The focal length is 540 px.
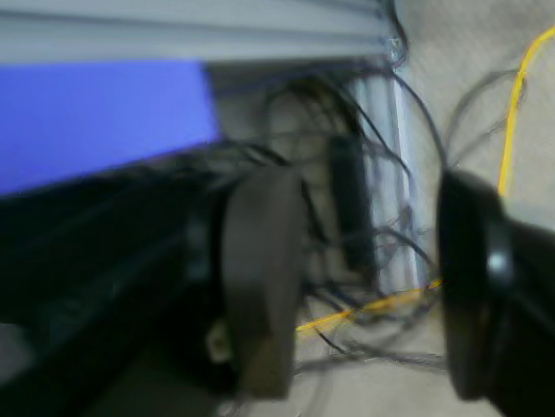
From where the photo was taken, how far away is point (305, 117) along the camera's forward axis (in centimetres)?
84.6

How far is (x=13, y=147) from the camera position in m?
0.20

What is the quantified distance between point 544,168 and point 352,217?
293mm

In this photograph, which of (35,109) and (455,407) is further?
(455,407)

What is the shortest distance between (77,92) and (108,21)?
54 millimetres

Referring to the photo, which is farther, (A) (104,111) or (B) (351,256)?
(B) (351,256)

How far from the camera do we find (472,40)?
72.9 centimetres

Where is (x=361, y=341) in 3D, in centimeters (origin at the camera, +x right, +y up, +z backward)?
(14.6, -22.9, -90.2)

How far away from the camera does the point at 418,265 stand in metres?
0.82

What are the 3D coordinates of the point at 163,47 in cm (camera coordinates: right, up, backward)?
(-5.5, 8.0, -28.9)

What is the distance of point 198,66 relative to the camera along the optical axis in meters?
0.29

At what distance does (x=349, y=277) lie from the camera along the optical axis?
86.3 centimetres

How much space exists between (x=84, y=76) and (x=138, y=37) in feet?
0.19

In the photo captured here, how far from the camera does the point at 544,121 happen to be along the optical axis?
714 millimetres

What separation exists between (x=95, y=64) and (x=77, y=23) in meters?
0.03

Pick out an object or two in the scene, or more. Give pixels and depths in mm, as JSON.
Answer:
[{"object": "aluminium rail", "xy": [29, 12], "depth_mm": 222}]

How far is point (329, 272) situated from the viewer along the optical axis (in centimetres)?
87.4
